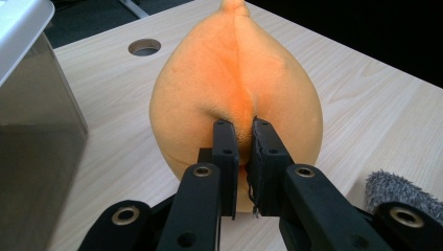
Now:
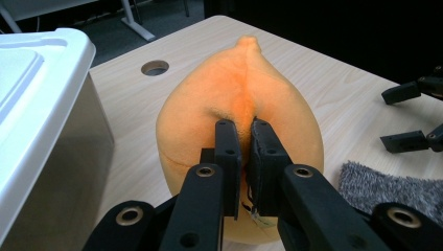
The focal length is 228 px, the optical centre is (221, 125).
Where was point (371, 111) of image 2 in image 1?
[393, 110]
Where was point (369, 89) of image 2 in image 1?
[390, 84]
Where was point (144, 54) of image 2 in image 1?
[133, 32]
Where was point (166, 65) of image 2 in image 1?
[158, 44]
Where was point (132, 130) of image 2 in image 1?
[111, 118]
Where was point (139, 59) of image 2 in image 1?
[127, 36]
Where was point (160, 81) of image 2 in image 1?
[150, 62]
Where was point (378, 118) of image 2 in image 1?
[401, 119]
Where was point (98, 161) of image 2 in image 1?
[62, 157]
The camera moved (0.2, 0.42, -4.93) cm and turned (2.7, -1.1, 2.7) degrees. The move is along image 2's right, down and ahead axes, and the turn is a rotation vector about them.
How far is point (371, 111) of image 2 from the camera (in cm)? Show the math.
Same point in image 1: (393, 110)
Lens distortion: small
Without the rotation = (393, 110) rotated by (-2.7, 1.1, -2.7) degrees = (399, 112)
Parallax in x = 399 - 371 = 28 px
Pixels from centre = 399 - 221 = 178 px
Depth = (focal length * move right - pixels from centre * move ahead) / parallax = (228 * 0.2 - 178 * (-4.93)) / 28 = (45.6 - (-877.54)) / 28 = 923.14 / 28 = 33.0 cm
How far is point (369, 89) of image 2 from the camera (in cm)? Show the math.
Same point in image 1: (390, 84)
Lens distortion: small
Without the rotation = (390, 84) rotated by (-2.7, 1.1, -2.7) degrees = (394, 86)
Parallax in x = 394 - 369 = 25 px
Pixels from centre = 394 - 221 = 173 px
Depth = (focal length * move right - pixels from centre * move ahead) / parallax = (228 * 0.2 - 173 * (-4.93)) / 25 = (45.6 - (-852.89)) / 25 = 898.49 / 25 = 35.9 cm
